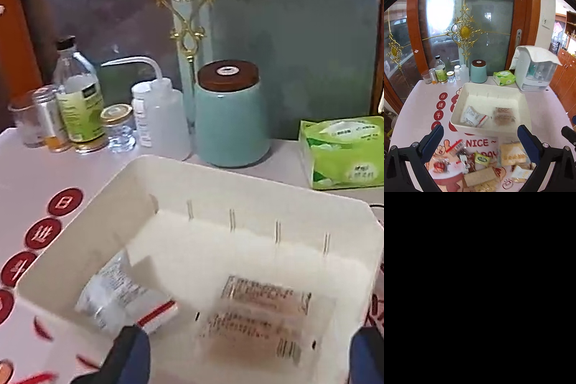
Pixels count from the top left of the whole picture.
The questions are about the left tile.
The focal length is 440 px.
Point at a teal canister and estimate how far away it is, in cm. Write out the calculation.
Position in the image: (229, 114)
Endpoints: (194, 118), (266, 111)
Span in the image = √((266 - 194)² + (118 - 111)²) = 72 px
Real span ≈ 10.2 cm
Depth = focal length · real span / span in the image = 440 · 10.2 / 72 = 62.3 cm
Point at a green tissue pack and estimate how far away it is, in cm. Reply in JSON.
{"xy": [348, 150], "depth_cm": 56.4}
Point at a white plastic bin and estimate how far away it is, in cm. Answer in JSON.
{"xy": [319, 221], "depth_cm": 48.1}
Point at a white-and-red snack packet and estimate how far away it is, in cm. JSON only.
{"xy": [123, 293], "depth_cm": 42.1}
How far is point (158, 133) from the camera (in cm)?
64.3
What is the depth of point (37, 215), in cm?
59.4
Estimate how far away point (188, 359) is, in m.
0.407
